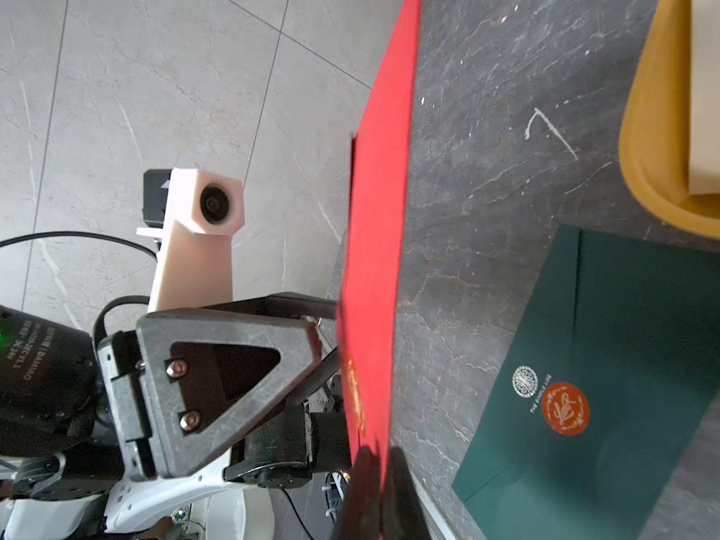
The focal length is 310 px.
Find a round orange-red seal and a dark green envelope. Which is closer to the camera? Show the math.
Round orange-red seal: at (565, 404), depth ~ 20.7 cm
Dark green envelope: at (640, 316), depth ~ 18.2 cm
Comparison: 18.2 < 20.7
Closer to the camera: dark green envelope
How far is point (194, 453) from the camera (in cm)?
12.5
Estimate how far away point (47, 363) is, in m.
0.162
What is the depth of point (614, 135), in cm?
21.2
